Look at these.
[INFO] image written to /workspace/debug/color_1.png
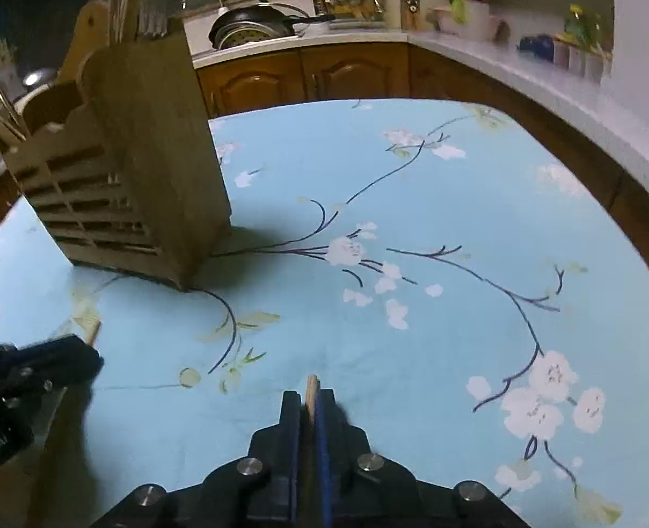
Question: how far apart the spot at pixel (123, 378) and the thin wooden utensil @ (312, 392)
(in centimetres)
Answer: approximately 9.2cm

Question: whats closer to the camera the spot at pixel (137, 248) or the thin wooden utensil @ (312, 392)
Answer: the thin wooden utensil @ (312, 392)

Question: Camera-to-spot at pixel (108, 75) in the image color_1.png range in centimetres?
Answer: approximately 9.4cm

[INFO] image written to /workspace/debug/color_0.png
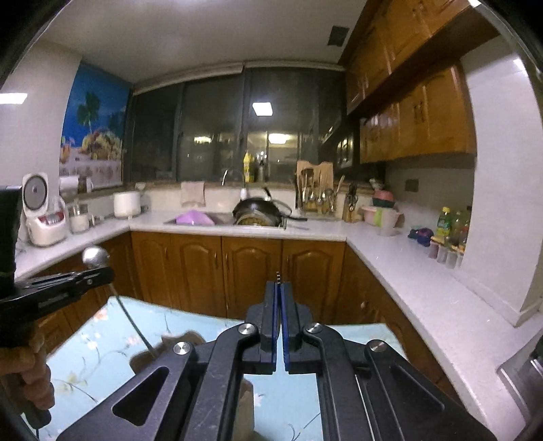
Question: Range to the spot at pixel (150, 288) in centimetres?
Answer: approximately 118.8cm

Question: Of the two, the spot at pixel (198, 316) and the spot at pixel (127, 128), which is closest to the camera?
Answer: the spot at pixel (198, 316)

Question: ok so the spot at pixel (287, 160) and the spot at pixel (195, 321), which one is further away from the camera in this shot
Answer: the spot at pixel (287, 160)

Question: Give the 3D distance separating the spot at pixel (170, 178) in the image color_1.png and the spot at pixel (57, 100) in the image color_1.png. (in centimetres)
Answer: approximately 9.1cm

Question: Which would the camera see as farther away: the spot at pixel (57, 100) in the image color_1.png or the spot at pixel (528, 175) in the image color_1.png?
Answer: the spot at pixel (528, 175) in the image color_1.png

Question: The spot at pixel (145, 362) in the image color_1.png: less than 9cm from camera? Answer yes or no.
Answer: no

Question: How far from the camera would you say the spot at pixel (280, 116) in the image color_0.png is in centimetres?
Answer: approximately 151.2cm

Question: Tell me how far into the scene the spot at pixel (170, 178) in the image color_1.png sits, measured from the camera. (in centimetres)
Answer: approximately 14.2cm

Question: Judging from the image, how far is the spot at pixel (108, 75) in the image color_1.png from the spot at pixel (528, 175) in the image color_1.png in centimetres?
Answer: approximately 27.5cm

